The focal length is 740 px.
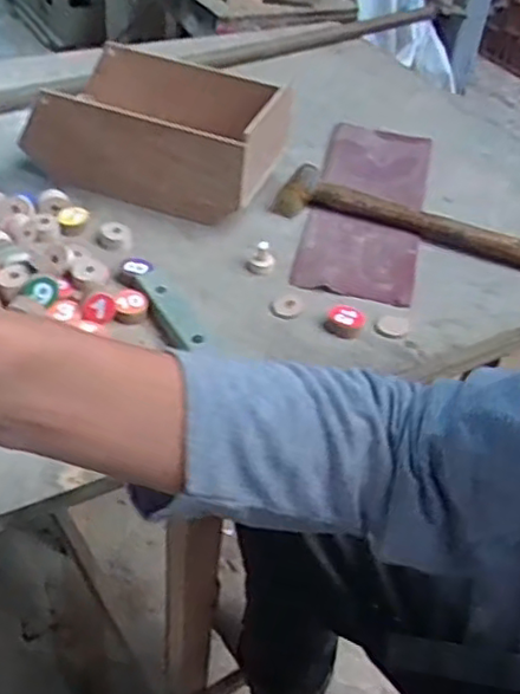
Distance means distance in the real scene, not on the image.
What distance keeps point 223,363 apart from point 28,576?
39.95 inches

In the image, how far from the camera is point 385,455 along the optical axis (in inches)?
14.36

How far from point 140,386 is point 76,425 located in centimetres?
3.3

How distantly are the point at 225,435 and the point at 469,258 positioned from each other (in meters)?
0.383

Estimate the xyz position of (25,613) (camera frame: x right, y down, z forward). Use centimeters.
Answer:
(-38.1, 43.2, 117.4)

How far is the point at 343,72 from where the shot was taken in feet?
2.999

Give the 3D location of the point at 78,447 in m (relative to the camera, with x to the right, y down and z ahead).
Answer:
(-0.077, 0.043, 0.310)

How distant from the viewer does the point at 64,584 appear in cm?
121.0

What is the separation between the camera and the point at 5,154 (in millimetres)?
704

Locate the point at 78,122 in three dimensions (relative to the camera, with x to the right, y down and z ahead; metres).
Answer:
(-0.152, -0.187, 0.627)

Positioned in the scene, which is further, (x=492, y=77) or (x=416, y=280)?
(x=492, y=77)

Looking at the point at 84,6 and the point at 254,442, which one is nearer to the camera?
the point at 254,442

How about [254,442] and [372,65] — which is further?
[372,65]

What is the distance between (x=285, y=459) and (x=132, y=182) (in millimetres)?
378

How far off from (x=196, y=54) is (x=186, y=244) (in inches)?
15.43

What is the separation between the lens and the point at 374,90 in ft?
2.938

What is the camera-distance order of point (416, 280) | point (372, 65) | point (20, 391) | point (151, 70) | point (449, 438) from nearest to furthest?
point (20, 391)
point (449, 438)
point (416, 280)
point (151, 70)
point (372, 65)

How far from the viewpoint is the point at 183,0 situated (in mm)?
1963

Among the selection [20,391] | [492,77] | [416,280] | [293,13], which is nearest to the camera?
[20,391]

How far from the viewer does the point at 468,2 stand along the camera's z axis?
7.047 ft

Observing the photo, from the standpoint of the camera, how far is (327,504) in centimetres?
36.4

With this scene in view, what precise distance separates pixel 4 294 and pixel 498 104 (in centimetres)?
215.3

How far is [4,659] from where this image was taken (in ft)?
3.657
